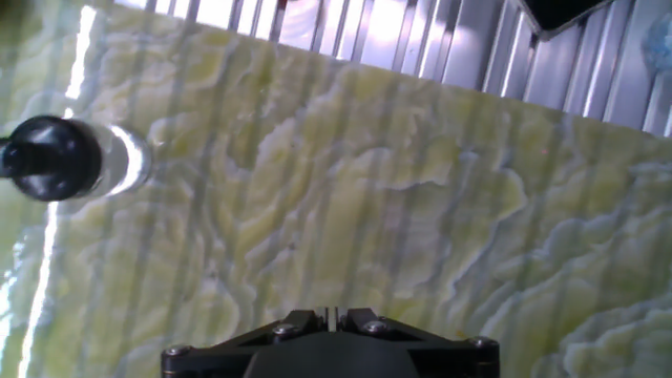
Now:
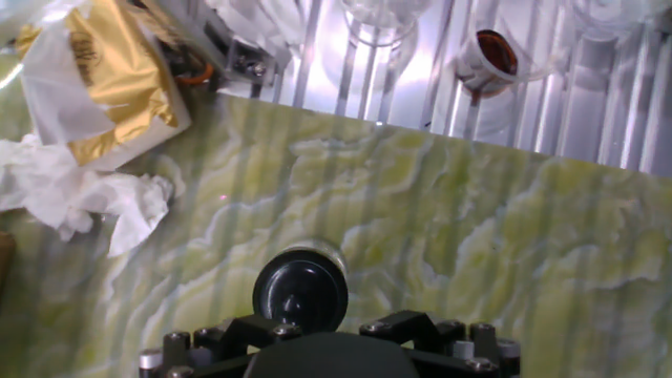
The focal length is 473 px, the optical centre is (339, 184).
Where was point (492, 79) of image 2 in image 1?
out of view
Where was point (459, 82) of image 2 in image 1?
out of view
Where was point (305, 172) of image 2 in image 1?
[115, 64]
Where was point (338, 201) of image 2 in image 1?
[146, 93]
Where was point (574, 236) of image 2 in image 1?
[369, 139]
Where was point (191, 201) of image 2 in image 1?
[8, 85]
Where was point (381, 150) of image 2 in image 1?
[188, 46]
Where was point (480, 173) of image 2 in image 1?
[284, 74]
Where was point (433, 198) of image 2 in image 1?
[237, 96]
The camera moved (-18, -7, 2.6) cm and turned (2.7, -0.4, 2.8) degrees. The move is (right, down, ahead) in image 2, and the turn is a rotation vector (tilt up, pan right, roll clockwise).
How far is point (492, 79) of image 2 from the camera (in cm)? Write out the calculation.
In image 1: out of view, so can't triangulate
Depth ≈ 38.3 cm
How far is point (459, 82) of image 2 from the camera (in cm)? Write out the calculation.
In image 1: out of view, so can't triangulate
Depth ≈ 42.9 cm
